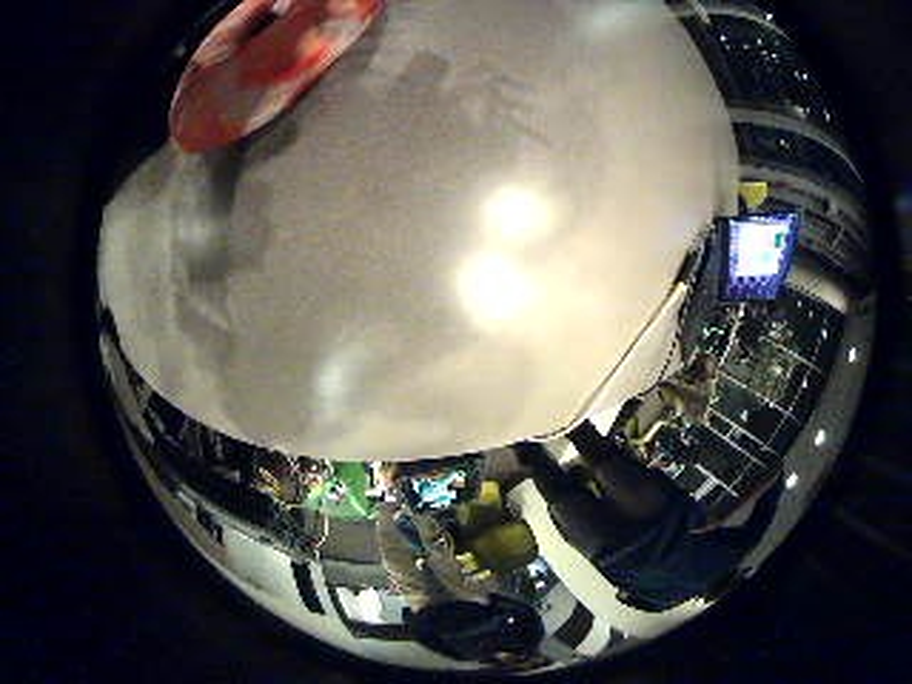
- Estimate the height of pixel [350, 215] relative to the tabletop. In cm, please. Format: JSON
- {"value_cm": 0.0}
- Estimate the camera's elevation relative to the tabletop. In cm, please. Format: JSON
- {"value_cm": 10.6}
